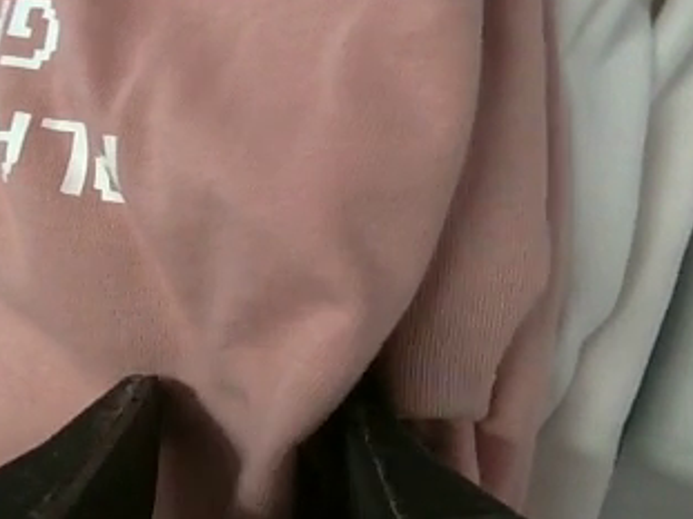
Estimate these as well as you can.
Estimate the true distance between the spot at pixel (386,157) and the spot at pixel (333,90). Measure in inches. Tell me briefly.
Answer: They're about 0.5 inches apart.
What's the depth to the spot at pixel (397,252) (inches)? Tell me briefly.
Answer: Depth: 4.8 inches.
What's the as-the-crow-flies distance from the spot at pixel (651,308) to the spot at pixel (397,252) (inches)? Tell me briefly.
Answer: It comes to 2.5 inches.
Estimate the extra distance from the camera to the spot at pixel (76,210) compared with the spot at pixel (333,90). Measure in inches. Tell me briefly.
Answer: It's 1.0 inches deeper.
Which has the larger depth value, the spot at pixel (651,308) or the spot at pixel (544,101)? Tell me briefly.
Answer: The spot at pixel (651,308) sits farther back.
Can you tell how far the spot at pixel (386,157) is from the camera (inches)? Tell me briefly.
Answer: Somewhere near 4.8 inches.
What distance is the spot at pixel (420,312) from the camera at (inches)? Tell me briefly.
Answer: The camera is 5.1 inches from the spot at pixel (420,312).
